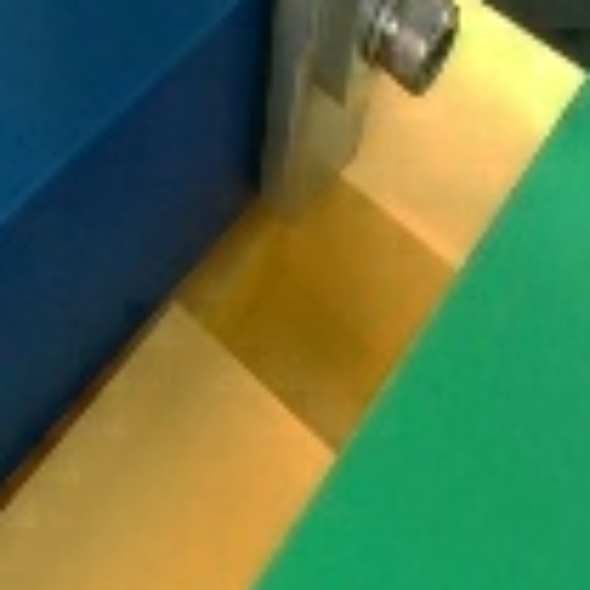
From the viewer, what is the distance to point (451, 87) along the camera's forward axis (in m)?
0.16

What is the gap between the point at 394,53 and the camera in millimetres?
131

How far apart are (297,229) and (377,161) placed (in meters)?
0.02

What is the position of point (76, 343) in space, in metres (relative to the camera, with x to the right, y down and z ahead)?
(-0.030, 0.005, 0.119)

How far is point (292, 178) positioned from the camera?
0.14 m

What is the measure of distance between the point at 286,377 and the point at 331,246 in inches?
0.74

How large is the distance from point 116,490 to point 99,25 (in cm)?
4.5

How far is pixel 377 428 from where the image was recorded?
9.1cm

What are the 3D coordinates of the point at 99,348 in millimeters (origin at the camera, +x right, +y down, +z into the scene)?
(-28, 6, 124)

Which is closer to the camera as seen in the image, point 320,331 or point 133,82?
point 133,82

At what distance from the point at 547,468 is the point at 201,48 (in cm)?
5.6

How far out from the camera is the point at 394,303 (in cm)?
15.2

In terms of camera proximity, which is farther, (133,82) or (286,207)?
(286,207)

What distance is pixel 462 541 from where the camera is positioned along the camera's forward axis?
0.285 feet

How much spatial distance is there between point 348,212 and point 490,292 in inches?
1.98

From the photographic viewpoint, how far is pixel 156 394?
122 millimetres

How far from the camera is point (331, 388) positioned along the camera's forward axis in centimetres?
15.8

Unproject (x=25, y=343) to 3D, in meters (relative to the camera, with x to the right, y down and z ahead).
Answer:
(-0.034, 0.005, 0.109)

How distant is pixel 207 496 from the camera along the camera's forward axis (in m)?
0.12
